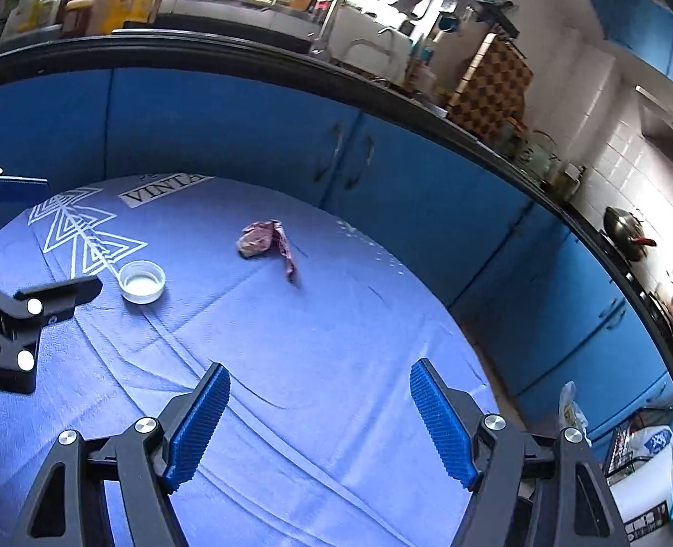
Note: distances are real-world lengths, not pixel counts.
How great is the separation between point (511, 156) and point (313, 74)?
1313 millimetres

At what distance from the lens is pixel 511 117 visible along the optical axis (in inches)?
44.91

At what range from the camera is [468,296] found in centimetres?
113.6

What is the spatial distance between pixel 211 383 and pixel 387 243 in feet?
2.067

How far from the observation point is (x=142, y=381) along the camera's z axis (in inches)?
6.25

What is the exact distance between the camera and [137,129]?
30.0 cm

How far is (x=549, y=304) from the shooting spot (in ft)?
3.435

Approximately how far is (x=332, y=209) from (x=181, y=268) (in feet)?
1.161

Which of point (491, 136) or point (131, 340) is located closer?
point (131, 340)

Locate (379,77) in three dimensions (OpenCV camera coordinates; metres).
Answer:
(0.147, -0.629, 0.803)

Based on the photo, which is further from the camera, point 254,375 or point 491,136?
point 491,136

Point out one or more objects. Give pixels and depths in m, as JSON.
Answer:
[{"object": "black counter", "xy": [223, 54], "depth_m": 0.286}, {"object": "blue cloth", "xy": [320, 344], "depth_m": 0.248}, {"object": "sink", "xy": [369, 48], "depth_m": 0.716}]

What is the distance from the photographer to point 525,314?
114.7cm

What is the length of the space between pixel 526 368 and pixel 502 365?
13.5 cm

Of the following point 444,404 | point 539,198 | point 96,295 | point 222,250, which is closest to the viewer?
point 444,404

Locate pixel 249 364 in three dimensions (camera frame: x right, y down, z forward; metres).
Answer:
(-0.064, 0.067, 0.207)

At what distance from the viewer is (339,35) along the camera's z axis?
2.153 ft

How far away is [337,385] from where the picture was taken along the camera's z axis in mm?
224
